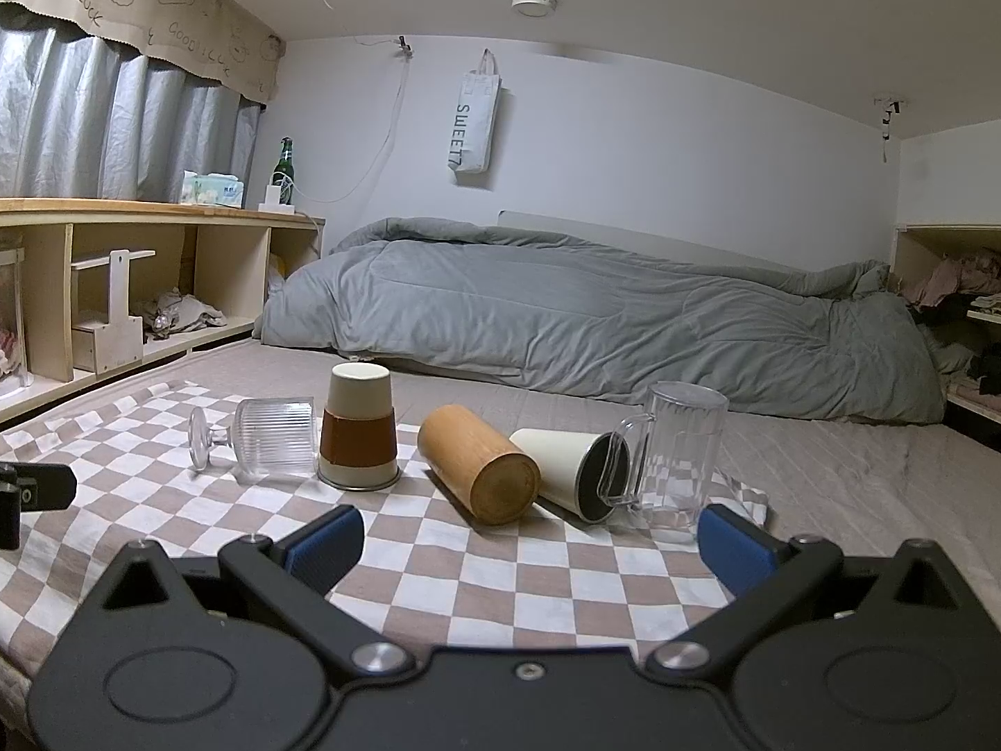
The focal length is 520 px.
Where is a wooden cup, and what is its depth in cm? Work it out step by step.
Location: (490, 476)
Opposite edges: (450, 489), (503, 436)
Size in pixels = sqrt((503 - 450)^2 + (489 - 436)^2) = 75 px
True size ≈ 6.4 cm
Distance = focal length * true size / size in pixels = 520 * 6.4 / 75 = 44.4 cm
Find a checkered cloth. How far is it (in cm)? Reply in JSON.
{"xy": [541, 579], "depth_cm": 35.4}
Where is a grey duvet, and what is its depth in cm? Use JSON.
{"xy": [556, 314], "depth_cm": 121.5}
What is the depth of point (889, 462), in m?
0.89
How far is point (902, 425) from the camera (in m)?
1.17
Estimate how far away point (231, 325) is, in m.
1.10
